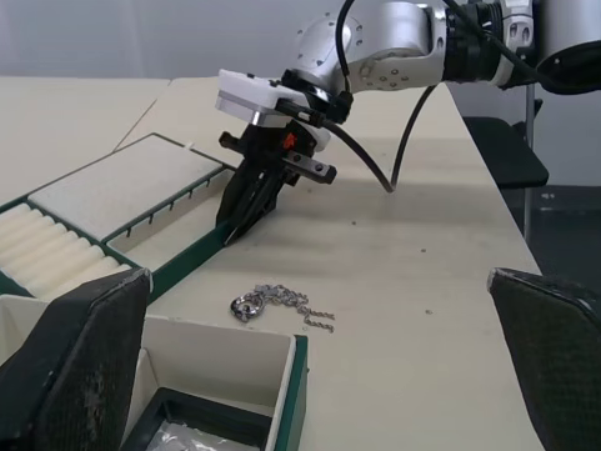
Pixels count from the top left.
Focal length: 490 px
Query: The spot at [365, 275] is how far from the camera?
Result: Approximately 0.360 meters.
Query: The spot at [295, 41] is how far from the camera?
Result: Approximately 0.394 meters.
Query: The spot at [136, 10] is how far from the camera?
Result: Approximately 1.050 meters.
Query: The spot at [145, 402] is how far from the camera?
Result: Approximately 0.252 meters.
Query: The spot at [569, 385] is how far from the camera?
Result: Approximately 0.076 meters.
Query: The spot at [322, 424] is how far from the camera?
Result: Approximately 0.259 meters.
